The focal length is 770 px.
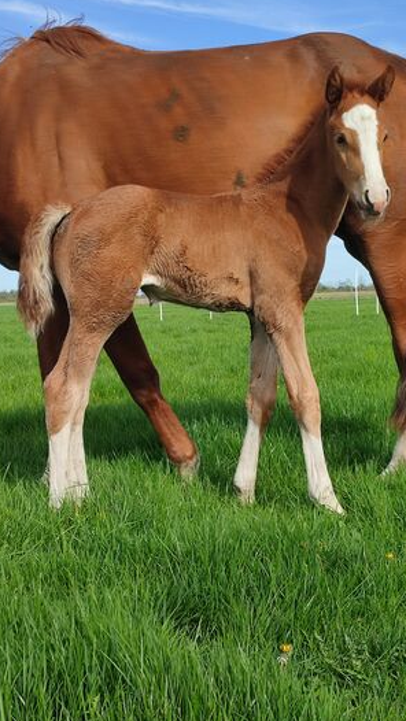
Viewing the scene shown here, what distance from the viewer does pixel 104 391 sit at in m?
8.51

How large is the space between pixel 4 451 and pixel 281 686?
3819 millimetres

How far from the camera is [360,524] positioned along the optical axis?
335cm

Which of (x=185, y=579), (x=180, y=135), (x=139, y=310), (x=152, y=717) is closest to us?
(x=152, y=717)

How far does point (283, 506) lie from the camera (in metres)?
3.85

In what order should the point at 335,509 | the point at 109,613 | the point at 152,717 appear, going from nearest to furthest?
the point at 152,717, the point at 109,613, the point at 335,509

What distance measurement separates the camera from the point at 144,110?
4430 millimetres

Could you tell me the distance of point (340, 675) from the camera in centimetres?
219

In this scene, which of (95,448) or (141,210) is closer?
(141,210)

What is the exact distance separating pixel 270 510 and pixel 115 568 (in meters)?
0.93

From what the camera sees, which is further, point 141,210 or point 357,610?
point 141,210

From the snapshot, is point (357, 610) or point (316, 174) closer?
point (357, 610)

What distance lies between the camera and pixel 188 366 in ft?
34.2

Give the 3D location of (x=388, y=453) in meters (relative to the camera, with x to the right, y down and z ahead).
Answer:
(1.23, 0.61, 5.06)

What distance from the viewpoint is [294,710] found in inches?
73.1

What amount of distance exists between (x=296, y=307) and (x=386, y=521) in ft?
3.69

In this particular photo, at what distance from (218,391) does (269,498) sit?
408 cm

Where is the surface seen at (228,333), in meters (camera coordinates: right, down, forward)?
(0.56, -0.59, 16.99)

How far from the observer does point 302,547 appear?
9.74ft

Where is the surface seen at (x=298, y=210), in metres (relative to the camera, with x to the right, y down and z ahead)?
(0.49, -0.77, 3.92)

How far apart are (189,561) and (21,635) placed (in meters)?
0.77

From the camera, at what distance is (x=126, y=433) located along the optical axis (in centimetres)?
594

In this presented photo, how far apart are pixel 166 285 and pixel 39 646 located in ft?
6.91
